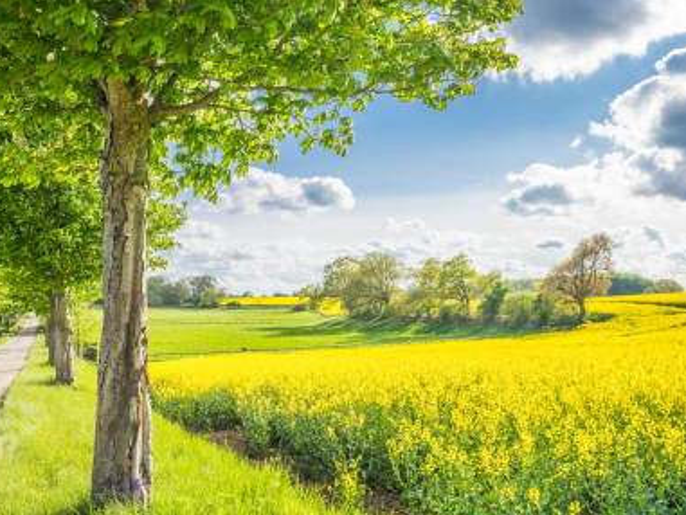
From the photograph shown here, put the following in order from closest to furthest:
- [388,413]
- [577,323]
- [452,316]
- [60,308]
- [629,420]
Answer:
[629,420] < [388,413] < [60,308] < [577,323] < [452,316]

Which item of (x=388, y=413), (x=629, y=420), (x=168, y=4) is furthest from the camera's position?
(x=388, y=413)

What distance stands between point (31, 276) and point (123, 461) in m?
14.3

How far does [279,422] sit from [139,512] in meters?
4.96

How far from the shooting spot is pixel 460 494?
4696 mm

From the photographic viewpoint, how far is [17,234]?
15.9 m

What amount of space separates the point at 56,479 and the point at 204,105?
17.1 feet

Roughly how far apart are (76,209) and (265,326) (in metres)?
61.2

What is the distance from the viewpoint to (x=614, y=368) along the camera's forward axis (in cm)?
1191

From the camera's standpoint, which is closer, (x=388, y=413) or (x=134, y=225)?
(x=134, y=225)

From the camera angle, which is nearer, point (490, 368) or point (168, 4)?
point (168, 4)

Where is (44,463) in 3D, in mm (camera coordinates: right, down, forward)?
(-4362, 3068, 7250)

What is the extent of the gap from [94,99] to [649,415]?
9.09 m

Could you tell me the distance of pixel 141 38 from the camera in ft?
12.3

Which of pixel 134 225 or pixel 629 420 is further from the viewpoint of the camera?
pixel 629 420

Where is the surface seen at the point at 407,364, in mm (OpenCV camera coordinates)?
(2468, 4003, 17092)

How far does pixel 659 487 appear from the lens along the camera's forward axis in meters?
4.22

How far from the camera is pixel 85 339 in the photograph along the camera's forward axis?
38.2 meters

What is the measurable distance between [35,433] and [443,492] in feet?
27.5

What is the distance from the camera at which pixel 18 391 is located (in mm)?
15878

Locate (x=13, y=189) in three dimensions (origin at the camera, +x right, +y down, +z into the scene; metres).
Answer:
(-9.86, -1.98, 15.37)

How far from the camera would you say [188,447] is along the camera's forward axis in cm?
819

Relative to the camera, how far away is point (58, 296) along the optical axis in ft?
61.6
